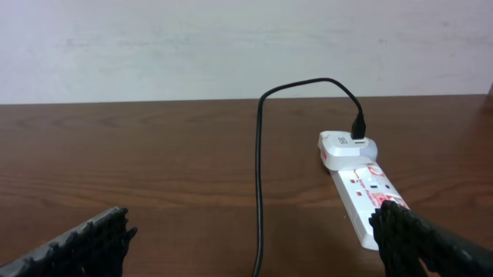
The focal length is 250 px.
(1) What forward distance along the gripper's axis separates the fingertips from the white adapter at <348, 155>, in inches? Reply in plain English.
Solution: Along where the gripper points, the separation between its tips and the white adapter at <348, 155> is 8.5 in.
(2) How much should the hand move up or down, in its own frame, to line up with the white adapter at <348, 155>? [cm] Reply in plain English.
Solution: In the gripper's own frame, the vertical correction needed to align with the white adapter at <348, 155> is 8.5 cm down.
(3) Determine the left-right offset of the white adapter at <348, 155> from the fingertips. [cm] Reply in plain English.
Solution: Measured left/right from the fingertips, the white adapter at <348, 155> sits 13.5 cm right.
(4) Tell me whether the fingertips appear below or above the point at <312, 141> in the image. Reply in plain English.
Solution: In the image, the fingertips are below the point at <312, 141>.
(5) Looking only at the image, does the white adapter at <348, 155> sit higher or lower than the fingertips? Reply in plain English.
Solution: The white adapter at <348, 155> is higher in the image.
